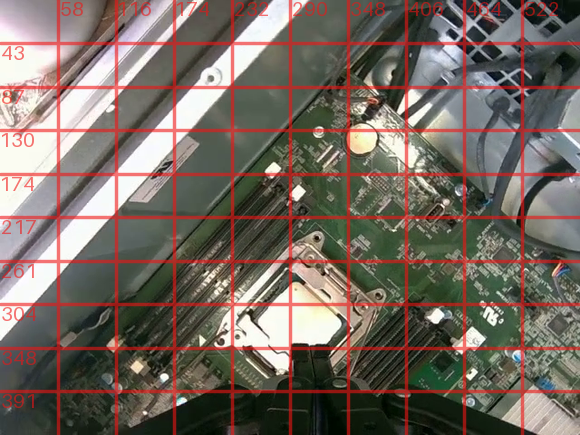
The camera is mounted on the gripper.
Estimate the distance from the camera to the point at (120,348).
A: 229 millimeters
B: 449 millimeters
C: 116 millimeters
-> A
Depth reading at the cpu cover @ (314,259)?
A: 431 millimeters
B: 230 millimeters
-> B
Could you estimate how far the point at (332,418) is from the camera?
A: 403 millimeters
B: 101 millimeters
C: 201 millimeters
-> B
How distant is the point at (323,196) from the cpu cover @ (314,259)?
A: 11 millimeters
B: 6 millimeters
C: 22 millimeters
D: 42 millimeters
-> D
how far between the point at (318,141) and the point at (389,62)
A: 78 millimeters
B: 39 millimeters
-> A
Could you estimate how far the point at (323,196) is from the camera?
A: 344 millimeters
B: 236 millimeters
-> B
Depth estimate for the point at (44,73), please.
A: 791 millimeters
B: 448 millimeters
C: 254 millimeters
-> C
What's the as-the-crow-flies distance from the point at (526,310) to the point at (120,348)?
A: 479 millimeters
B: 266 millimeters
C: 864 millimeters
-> B
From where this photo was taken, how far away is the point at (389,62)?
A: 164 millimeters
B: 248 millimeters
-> B
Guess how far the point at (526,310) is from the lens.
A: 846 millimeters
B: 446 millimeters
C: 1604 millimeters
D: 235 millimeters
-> D
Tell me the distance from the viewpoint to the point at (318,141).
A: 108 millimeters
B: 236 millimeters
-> B
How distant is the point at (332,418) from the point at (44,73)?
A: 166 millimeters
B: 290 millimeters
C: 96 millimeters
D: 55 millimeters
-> B
